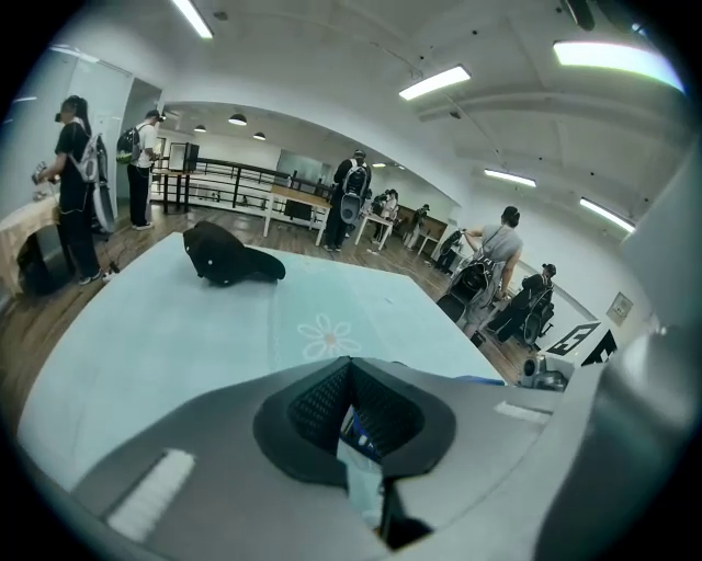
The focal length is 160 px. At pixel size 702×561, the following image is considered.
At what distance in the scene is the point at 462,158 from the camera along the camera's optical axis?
347.2cm

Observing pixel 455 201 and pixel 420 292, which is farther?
pixel 455 201

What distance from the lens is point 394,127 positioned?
2.842m

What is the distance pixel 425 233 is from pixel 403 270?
110.61 inches

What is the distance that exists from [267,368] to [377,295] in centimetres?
45.8

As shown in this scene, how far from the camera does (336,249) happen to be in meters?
3.013

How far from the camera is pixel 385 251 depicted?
4229 mm

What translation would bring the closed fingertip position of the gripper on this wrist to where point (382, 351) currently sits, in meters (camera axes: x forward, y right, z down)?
(0.273, 0.071, 0.128)

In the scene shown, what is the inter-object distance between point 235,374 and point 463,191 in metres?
6.099

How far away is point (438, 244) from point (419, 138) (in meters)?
3.335

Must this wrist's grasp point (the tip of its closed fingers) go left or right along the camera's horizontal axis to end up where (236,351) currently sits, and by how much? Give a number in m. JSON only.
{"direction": "left", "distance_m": 0.213}

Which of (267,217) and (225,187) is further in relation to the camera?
(225,187)

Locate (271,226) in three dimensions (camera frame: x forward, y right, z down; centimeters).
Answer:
(292.9, -150.0, -98.1)

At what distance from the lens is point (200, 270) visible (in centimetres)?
30.5

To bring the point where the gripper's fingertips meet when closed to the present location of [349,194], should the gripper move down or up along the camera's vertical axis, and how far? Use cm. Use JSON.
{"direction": "up", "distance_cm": 127.8}

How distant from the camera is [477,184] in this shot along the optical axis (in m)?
3.927

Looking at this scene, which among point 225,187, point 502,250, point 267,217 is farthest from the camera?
point 225,187

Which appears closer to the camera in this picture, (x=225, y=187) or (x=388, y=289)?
(x=388, y=289)

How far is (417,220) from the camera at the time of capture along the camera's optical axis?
5155mm

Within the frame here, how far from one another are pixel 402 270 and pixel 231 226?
331.7cm

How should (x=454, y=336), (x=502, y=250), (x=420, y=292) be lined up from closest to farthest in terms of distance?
1. (x=454, y=336)
2. (x=420, y=292)
3. (x=502, y=250)

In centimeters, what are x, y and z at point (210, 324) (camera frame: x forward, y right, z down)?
(26.7, -27.9, 9.5)

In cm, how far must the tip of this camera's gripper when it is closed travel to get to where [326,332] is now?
28.5

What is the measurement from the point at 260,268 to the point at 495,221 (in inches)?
219.37

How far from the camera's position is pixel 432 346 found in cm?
45.9

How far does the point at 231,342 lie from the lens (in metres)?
0.261

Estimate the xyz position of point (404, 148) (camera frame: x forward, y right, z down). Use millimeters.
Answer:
(3166, 1252, -2988)
